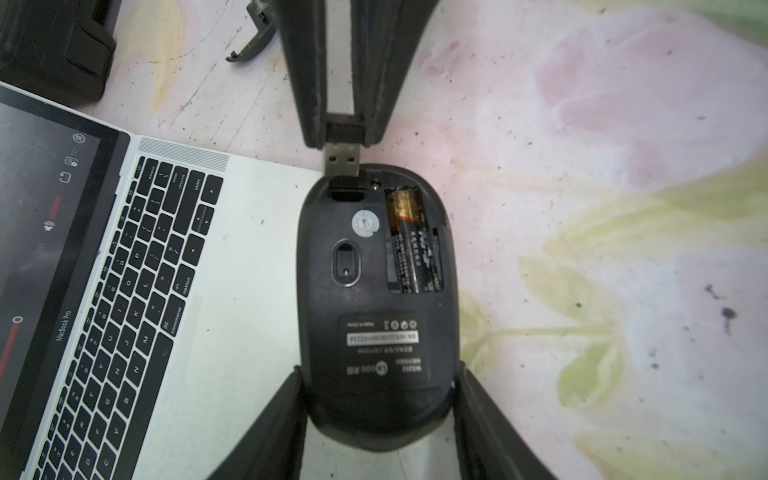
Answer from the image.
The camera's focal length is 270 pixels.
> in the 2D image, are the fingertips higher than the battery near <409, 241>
No.
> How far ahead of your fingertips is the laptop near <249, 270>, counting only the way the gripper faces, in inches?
Something like 2.5 in.
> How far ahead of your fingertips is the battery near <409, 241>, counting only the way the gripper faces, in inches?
Something like 0.8 in.
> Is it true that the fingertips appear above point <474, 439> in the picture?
Yes.
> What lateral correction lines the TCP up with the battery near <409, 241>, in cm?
About 1.1 cm to the right, I think.
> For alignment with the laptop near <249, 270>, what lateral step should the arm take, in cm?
Should be 7.3 cm to the left.
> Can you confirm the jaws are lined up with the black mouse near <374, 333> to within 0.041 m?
yes
